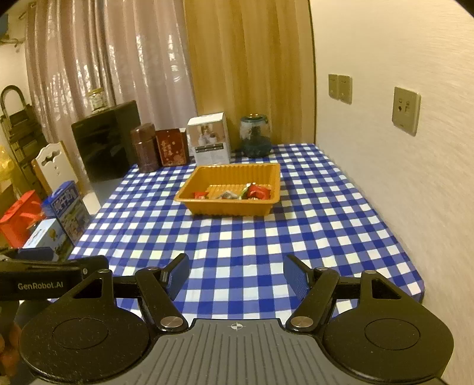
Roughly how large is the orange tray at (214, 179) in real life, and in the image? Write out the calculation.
Actual size ≈ 26.9 cm
Edge pixels: (180, 189), (279, 189)
Size in pixels = 279 − 180 = 99 px
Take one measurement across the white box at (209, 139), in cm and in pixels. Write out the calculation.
Actual size ≈ 14.6 cm
Edge pixels: (190, 143), (228, 137)
Size in pixels = √((228 − 190)² + (143 − 137)²) = 38 px
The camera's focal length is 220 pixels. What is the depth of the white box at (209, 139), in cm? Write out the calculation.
Depth = focal length × actual size ÷ size in pixels = 220 × 14.6 ÷ 38 = 84.5 cm
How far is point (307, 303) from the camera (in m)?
0.066
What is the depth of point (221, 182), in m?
0.719
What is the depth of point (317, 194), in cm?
61.8
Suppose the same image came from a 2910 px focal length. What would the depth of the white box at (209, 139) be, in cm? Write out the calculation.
Depth = focal length × actual size ÷ size in pixels = 2910 × 14.6 ÷ 38 = 1118.1 cm
